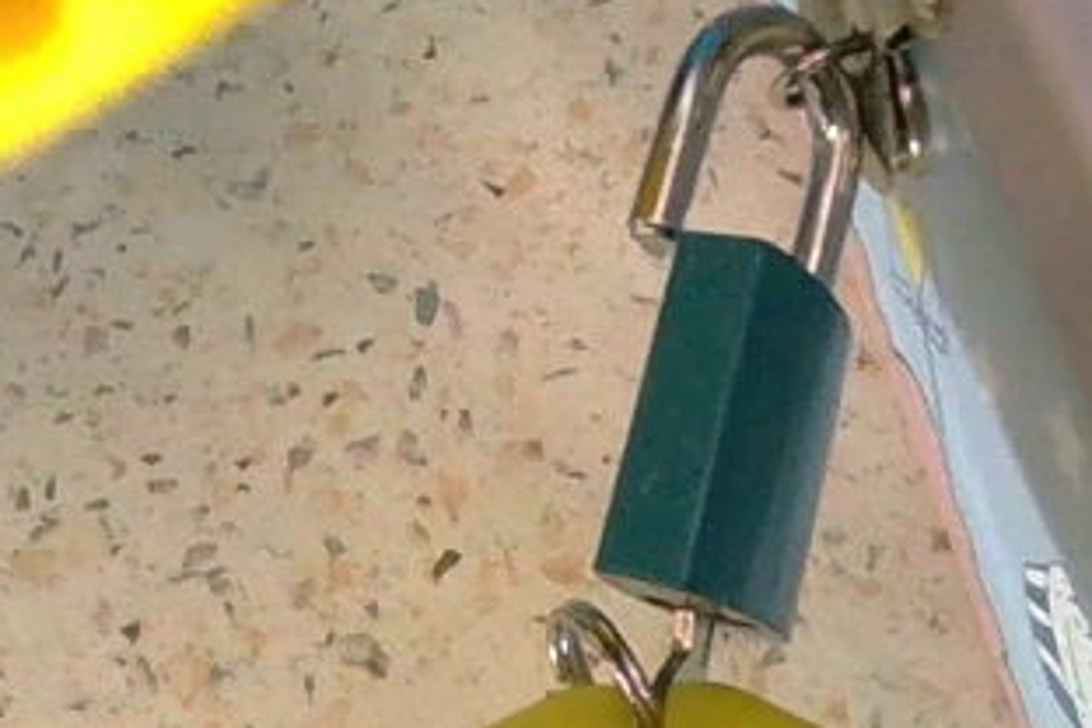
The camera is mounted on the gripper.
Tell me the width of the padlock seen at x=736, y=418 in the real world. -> ~0.6 inches.
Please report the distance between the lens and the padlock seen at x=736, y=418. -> ~3.6 inches.
